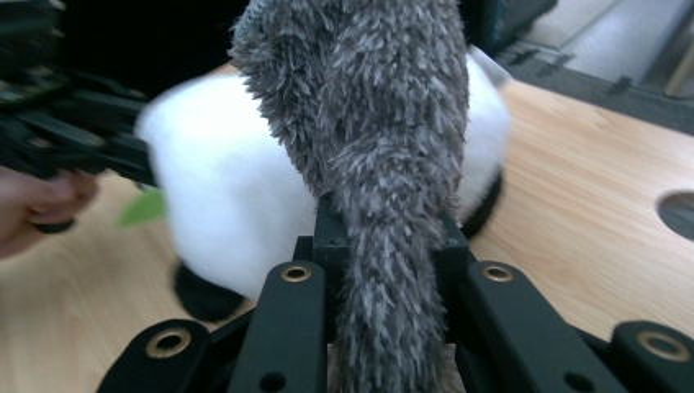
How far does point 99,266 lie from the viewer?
0.316 metres

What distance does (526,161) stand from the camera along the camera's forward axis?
31.2cm

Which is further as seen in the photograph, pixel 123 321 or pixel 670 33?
pixel 670 33

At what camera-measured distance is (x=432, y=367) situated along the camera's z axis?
71 mm

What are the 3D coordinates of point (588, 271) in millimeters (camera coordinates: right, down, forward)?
(165, 50, 239)

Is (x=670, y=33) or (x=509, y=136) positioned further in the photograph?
(x=670, y=33)

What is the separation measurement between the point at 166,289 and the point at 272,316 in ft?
0.886

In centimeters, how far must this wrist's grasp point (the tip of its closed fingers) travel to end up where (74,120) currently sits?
21.2

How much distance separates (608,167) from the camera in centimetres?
29.2

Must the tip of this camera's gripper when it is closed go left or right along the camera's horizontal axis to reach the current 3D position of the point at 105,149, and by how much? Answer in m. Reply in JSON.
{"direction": "left", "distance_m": 0.142}

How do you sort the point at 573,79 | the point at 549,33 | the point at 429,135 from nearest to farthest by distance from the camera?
the point at 429,135
the point at 573,79
the point at 549,33

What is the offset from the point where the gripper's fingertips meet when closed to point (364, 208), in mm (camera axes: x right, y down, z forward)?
(-5, -6, -37)

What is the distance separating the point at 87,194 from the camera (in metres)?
0.239

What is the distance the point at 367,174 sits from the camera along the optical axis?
7.7 cm

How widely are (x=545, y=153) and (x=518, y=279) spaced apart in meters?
0.287

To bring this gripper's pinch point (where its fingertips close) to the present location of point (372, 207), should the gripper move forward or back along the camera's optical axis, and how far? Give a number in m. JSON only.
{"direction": "back", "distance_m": 0.038}

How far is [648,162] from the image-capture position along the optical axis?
0.289m

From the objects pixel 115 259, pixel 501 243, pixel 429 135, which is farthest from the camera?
pixel 115 259

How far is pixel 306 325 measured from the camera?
2.29 inches

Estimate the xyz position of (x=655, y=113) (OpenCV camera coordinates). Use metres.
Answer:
(1.055, -0.285, 1.199)

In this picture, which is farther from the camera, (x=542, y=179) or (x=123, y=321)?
(x=542, y=179)

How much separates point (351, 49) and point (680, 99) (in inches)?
65.23

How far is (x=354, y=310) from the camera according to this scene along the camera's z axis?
2.88 inches

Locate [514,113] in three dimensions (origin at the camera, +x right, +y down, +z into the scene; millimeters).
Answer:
(170, -84, 355)

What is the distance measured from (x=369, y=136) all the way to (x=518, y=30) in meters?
1.826

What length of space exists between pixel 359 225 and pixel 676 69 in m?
1.660

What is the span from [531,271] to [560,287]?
0.065 feet
